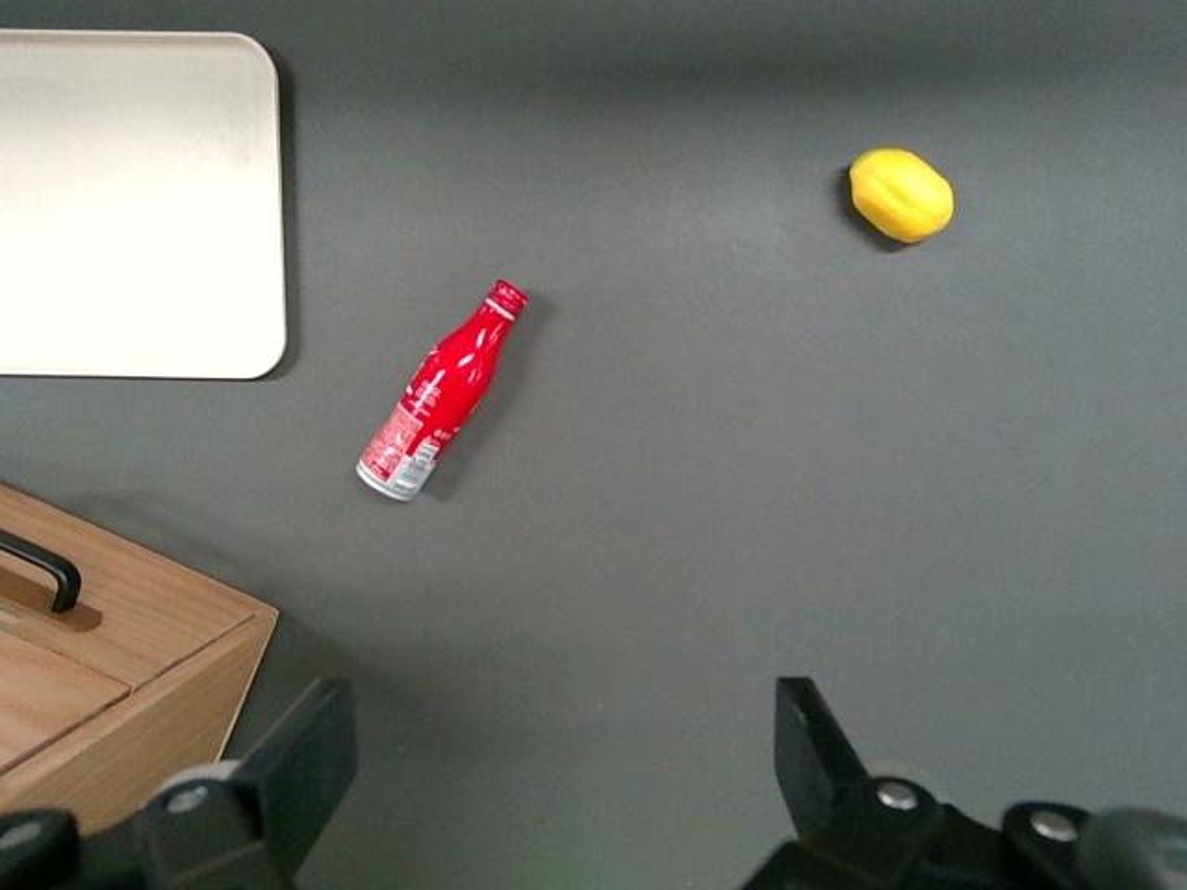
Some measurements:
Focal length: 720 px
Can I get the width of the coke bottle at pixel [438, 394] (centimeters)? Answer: 5.2cm.
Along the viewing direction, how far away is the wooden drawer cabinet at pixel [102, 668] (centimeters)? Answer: 44.6cm.
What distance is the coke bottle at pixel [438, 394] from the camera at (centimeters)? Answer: 53.3cm.
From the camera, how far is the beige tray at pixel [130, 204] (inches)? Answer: 22.8in.
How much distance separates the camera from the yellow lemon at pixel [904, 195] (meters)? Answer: 0.518m.
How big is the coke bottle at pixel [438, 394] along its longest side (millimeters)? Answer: 188mm.
